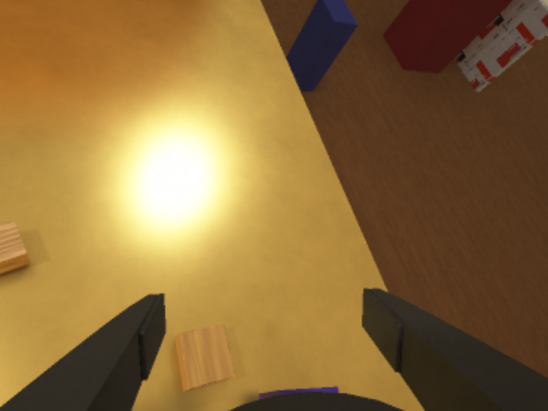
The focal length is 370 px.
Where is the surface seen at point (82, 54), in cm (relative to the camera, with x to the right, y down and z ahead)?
(-18.4, -14.4, 34.8)

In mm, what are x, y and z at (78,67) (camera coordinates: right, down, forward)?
(-183, -128, 338)

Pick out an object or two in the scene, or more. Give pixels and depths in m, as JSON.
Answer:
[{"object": "block", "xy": [204, 356], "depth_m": 0.246}]

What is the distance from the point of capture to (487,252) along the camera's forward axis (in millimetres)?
1963

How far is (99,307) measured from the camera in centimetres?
24.8

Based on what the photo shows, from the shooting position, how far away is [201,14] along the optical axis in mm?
452

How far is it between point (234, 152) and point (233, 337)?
0.18 m

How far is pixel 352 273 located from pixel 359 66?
2.22 m

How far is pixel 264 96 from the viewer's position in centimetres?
42.6

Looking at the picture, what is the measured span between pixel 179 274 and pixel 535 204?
264.9 cm

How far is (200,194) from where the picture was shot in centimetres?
32.7

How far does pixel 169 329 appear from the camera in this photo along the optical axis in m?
0.26

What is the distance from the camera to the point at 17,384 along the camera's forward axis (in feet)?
0.68

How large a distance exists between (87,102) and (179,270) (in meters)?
0.17

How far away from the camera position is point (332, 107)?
6.645ft
